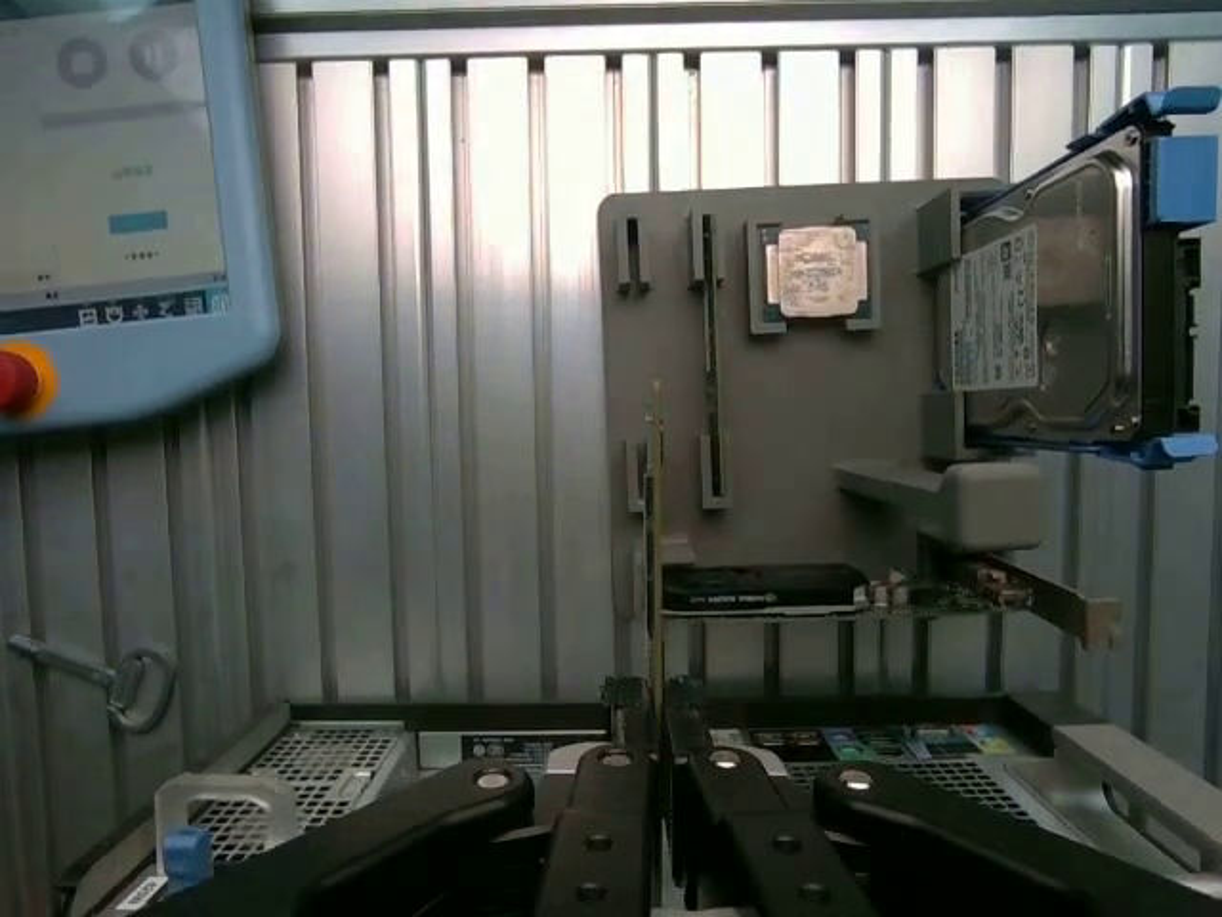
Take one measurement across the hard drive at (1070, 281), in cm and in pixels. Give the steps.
Real size ≈ 10.3 cm
Opposite edges: (1070, 155), (1070, 444)
Size in pixels = 444 - 155 = 289 px
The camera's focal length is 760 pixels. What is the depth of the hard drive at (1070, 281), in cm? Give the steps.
Depth = focal length * real size / size in pixels = 760 * 10.3 / 289 = 27.1 cm
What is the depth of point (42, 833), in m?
0.405
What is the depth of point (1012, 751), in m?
0.352
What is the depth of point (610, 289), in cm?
37.8
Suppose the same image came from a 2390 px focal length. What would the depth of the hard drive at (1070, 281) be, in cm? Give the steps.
Depth = focal length * real size / size in pixels = 2390 * 10.3 / 289 = 85.2 cm
